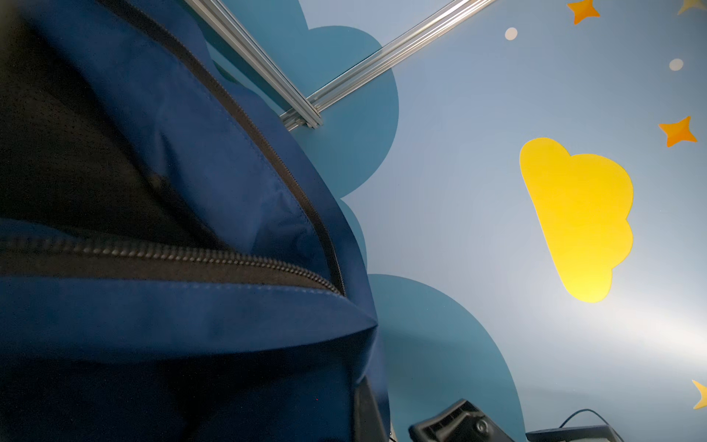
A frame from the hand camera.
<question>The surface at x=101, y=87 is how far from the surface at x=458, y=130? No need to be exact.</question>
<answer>654 mm</answer>
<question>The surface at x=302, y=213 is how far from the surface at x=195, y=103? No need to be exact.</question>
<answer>85 mm</answer>
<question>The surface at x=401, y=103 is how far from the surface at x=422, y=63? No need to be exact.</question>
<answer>100 mm</answer>
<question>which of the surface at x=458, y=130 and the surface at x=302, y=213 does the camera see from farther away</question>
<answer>The surface at x=458, y=130</answer>
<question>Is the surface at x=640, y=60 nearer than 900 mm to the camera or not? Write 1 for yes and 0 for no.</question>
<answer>1</answer>
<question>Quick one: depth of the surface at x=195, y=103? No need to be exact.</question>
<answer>146 mm</answer>
